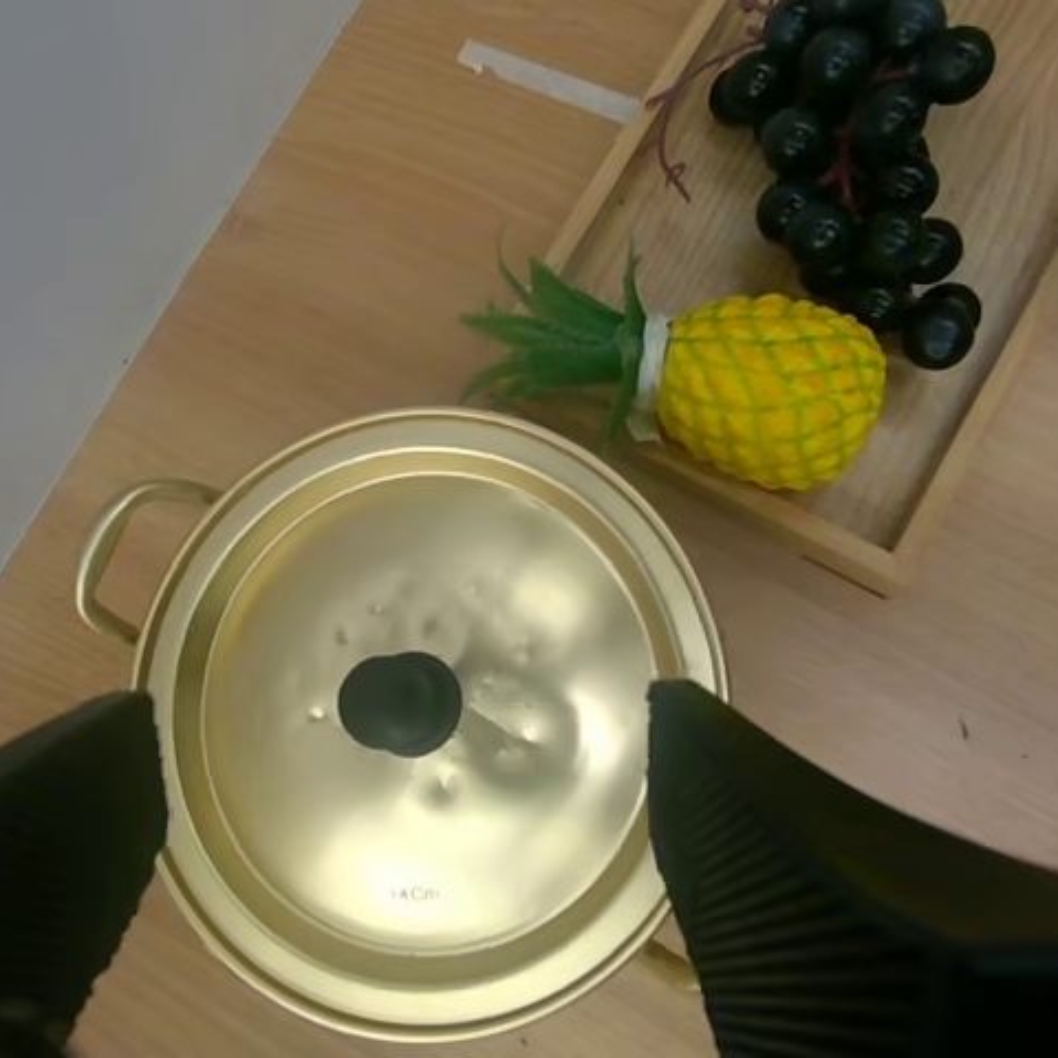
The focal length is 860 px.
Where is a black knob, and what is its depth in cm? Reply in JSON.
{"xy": [402, 702], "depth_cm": 21.3}
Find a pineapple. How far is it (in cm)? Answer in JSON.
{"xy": [763, 391], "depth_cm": 24.5}
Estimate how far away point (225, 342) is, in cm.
35.7
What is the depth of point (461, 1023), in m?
0.220
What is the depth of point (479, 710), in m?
0.233
